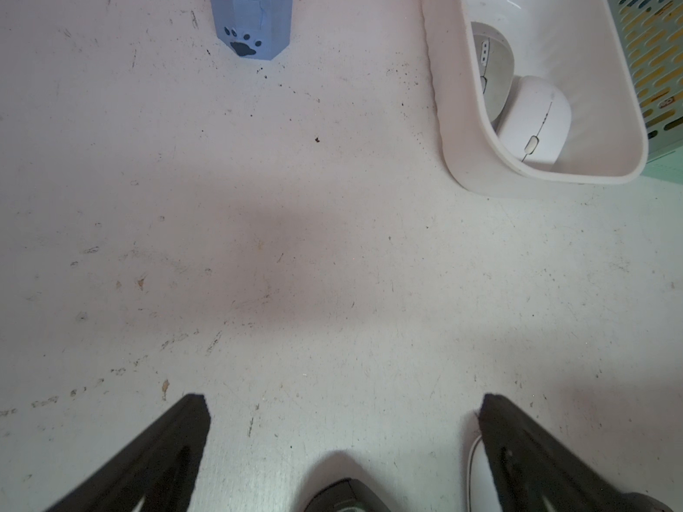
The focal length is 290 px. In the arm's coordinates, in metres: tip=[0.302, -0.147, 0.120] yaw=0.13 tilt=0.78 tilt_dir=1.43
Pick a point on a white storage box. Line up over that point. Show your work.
White storage box: at (465, 140)
Spot straight below the gripper: (301, 372)
Error right in the picture ≈ 0.116 m
Error up in the picture ≈ 0.158 m
Picture right, in the arm's axes = (cos(yaw), sin(yaw)) = (cos(0.13), sin(0.13)) = (0.992, 0.130)
Picture up, in the arm's axes = (-sin(yaw), cos(yaw)) = (-0.130, 0.992)
Move = error right × picture right + error up × picture up = 0.116 × (0.992, 0.130) + 0.158 × (-0.130, 0.992) = (0.095, 0.172) m
Target = tip + move = (0.302, -0.147) + (0.095, 0.172) = (0.397, 0.025) m
Distance to move = √(0.095² + 0.172²) = 0.196 m
Lined up before the move (within 0.02 m)? 0.196 ≥ 0.02, so no
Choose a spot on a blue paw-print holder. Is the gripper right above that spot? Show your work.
Blue paw-print holder: at (250, 31)
Spot straight below the gripper: (301, 372)
Error right in the picture ≈ -0.048 m
Error up in the picture ≈ 0.227 m
Picture right, in the arm's axes = (cos(yaw), sin(yaw)) = (cos(0.13), sin(0.13)) = (0.992, 0.130)
Picture up, in the arm's axes = (-sin(yaw), cos(yaw)) = (-0.130, 0.992)
Move = error right × picture right + error up × picture up = -0.048 × (0.992, 0.130) + 0.227 × (-0.130, 0.992) = (-0.077, 0.219) m
Target = tip + move = (0.302, -0.147) + (-0.077, 0.219) = (0.225, 0.072) m
Distance to move = √((-0.077)² + 0.219²) = 0.232 m
Lined up (within 0.02 m)? 0.232 ≥ 0.02, so no
